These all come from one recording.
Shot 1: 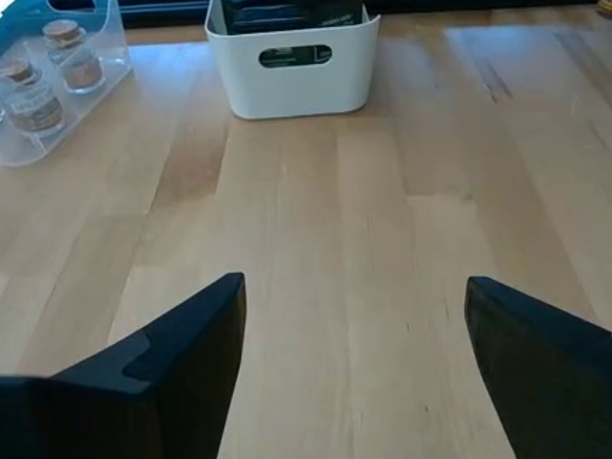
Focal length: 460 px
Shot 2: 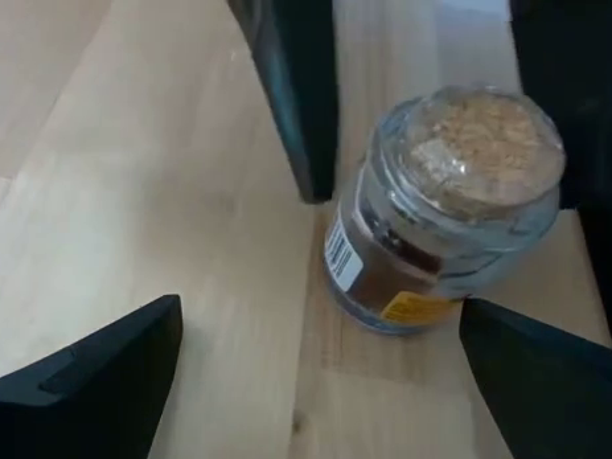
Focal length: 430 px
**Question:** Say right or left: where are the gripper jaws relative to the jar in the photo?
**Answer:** Left.

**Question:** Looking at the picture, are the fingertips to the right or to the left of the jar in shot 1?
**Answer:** Right.

